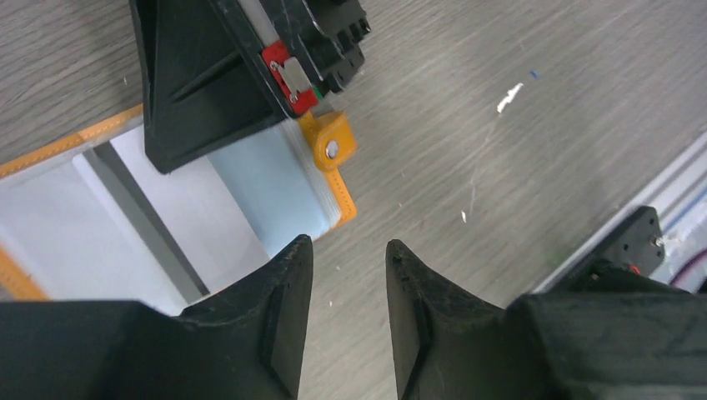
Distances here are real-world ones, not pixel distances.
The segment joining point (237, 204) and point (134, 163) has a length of 4.9 centimeters.
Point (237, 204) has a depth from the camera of 18.2 centimeters.
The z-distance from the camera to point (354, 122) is 21.1 centimeters.
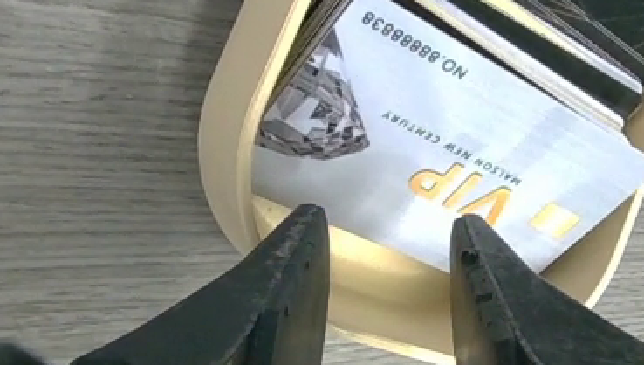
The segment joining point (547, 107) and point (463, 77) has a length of 2.1 centimeters.
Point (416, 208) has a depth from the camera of 17.1 centimeters.
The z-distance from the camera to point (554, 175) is 16.9 centimeters.
